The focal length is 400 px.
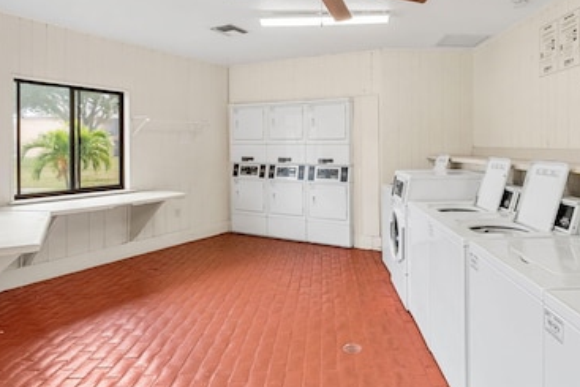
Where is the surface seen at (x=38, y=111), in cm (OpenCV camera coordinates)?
(-254, -89, 451)

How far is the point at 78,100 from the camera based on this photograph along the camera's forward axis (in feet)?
15.6

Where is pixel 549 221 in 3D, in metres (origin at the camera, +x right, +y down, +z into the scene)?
(1.54, 0.17, 2.19)

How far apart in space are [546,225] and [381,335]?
1.38m

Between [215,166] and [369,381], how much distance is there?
4321mm

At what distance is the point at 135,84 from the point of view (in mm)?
5084

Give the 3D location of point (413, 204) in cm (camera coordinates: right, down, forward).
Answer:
(99, 8, 308)

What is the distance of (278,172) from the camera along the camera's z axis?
5768mm

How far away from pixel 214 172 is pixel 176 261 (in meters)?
1.58

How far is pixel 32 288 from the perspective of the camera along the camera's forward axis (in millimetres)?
4284

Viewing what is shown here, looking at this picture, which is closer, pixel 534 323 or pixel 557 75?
pixel 534 323

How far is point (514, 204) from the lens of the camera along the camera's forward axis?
2660 mm

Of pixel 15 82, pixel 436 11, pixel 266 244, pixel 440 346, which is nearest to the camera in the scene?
pixel 440 346

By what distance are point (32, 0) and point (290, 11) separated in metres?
2.16

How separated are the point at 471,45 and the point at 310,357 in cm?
387

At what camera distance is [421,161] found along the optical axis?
16.1 ft

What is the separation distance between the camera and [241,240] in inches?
232

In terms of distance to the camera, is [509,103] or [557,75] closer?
[557,75]

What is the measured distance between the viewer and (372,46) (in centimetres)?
473

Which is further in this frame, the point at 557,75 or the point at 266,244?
the point at 266,244

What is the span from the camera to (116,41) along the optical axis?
485 centimetres

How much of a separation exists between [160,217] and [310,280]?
7.80 ft

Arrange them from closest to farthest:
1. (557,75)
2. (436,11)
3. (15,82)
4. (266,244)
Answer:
(557,75) → (436,11) → (15,82) → (266,244)
